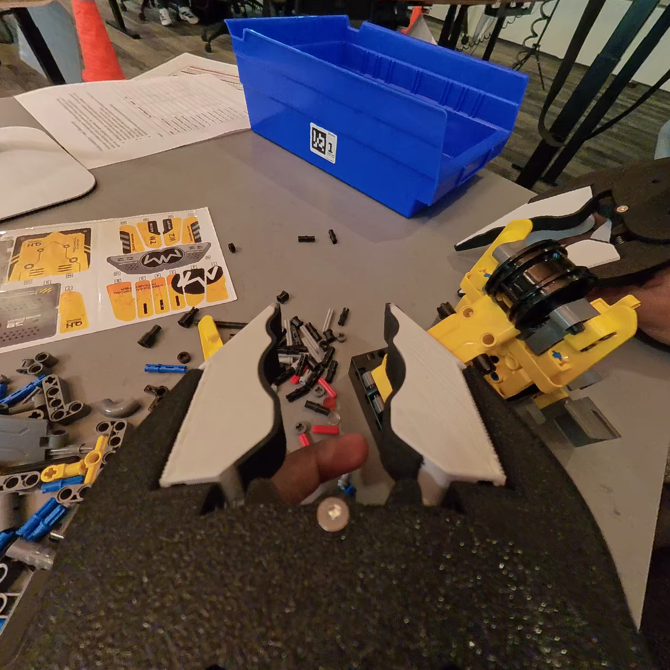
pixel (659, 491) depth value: 7.0 inches
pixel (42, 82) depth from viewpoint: 79.4 inches
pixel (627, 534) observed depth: 6.3 inches
